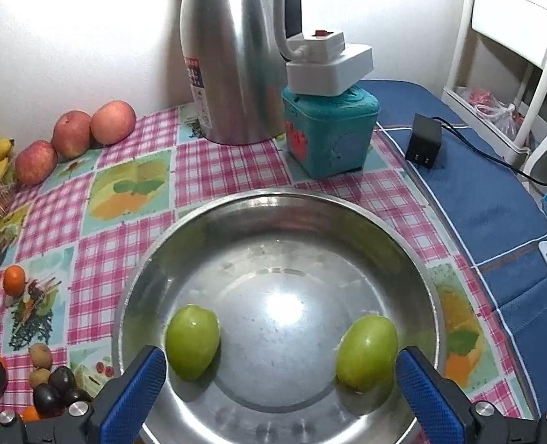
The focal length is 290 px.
Guess how far pixel [204, 292] is from the lens.
1. 35.3cm
2. 14.4cm
3. 22.5cm

3

Which one is less deep in the scene, pixel [468, 164] or pixel [305, 356]?
1. pixel [305, 356]
2. pixel [468, 164]

1

Tell me how far into the scene pixel [457, 311] sits, measured from the camera.
1. 33.9cm
2. 19.8cm
3. 11.6cm
4. 57.9cm

2

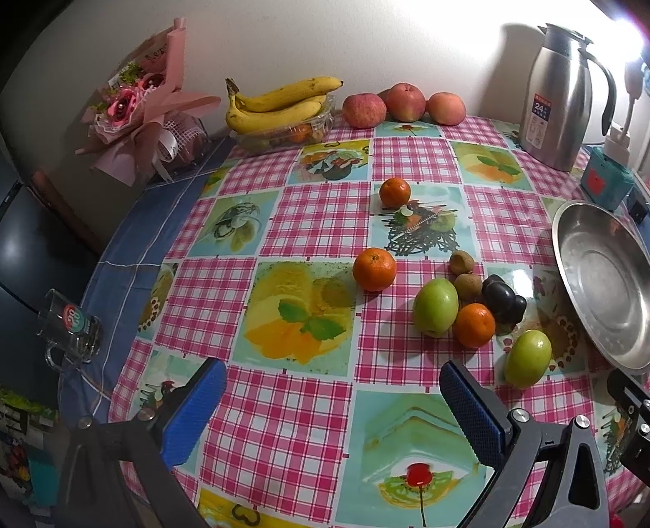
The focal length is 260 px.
Guess how far pixel [199, 140] is from the lens.
1. 93.8cm
2. 49.9cm

2

Which one is less deep in the scene, pixel [474, 300] or pixel [510, 226]?
1. pixel [510, 226]
2. pixel [474, 300]

2

Tell me how far into the scene pixel [406, 126] sits, measured from the camera.
1. 91.1cm
2. 41.0cm
3. 27.5cm
4. 61.1cm

2

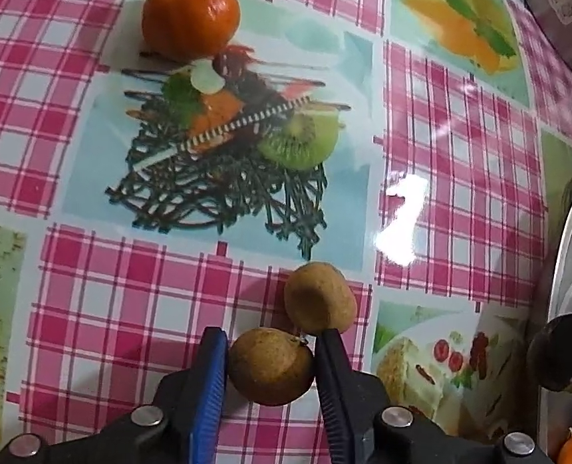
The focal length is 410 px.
Guess how far the lone orange mandarin at [191, 14] is from the lens.
1. 7.4cm
2. 21.5cm
3. 12.6cm
4. 36.6cm

3

Which one is less deep in the scene, pixel [569, 234] or the small round brown fruit at [270, 365]?
1. pixel [569, 234]
2. the small round brown fruit at [270, 365]

2

Tell me how far into the scene pixel [463, 209] sits, measured from the camera.
1. 36.2cm
2. 18.8cm
3. 9.7cm

2

